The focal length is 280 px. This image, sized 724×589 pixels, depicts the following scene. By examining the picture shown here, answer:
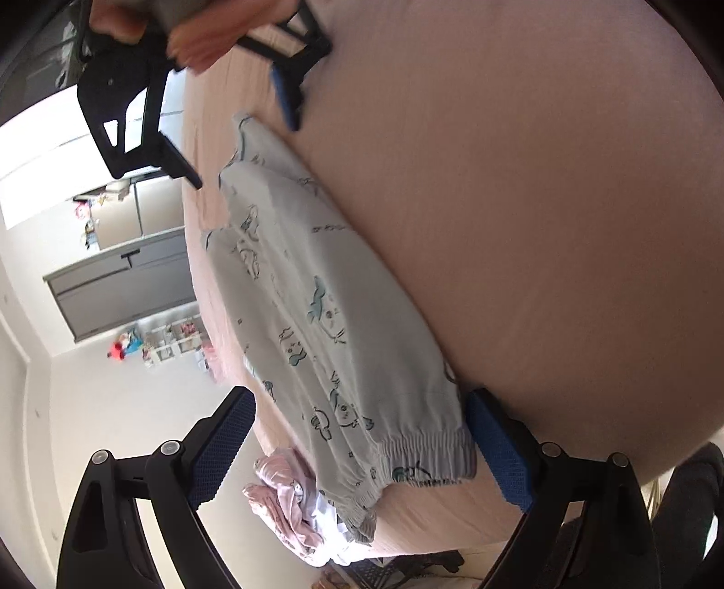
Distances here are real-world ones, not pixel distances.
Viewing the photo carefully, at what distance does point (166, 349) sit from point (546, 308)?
2.692 metres

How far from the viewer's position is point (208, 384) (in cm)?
200.6

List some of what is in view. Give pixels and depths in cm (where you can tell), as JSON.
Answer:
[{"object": "cat pajama pants", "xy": [326, 326]}, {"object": "pink bed", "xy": [546, 226], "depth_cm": 7.7}]

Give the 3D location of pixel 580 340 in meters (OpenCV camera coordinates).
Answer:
(0.077, 0.015, 0.076)

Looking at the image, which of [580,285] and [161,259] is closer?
[580,285]

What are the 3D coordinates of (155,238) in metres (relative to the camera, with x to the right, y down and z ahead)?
(-1.783, -0.512, 1.918)

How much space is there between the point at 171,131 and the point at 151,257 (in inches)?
48.71

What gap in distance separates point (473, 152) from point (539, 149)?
26 millimetres

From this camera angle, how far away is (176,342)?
2.082 metres

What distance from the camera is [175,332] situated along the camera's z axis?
215.5 cm

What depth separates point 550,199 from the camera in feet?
0.239

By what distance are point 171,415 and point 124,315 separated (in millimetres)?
1184

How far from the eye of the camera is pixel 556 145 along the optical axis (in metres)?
0.064

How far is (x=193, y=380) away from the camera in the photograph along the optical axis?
1984mm

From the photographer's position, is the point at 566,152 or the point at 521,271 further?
the point at 521,271

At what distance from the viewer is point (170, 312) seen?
92.83 inches

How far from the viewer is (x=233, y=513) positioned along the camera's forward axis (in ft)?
4.317

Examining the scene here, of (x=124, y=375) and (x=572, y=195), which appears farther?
(x=124, y=375)
